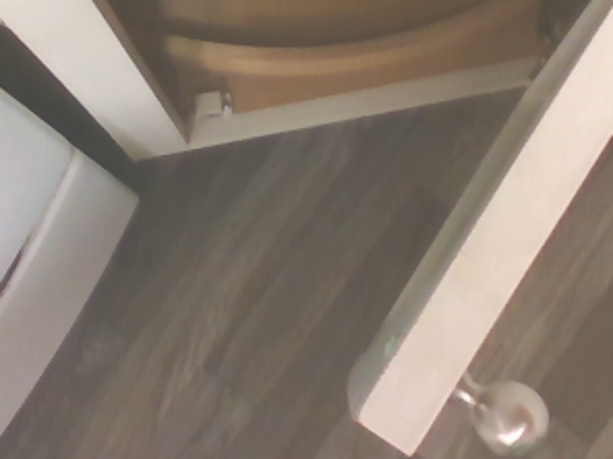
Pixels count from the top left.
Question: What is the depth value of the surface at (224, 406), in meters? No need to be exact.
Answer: Maybe 1.16 meters.

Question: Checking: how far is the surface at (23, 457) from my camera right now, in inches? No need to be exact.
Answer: The camera is 46 inches from the surface at (23, 457).

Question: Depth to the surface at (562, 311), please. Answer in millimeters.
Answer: Roughly 1162 millimeters.

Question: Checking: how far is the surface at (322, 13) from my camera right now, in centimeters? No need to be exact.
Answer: 107 centimeters.

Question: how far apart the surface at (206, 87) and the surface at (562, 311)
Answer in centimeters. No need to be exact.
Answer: ~38 centimeters

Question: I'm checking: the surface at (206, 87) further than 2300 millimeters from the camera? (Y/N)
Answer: N

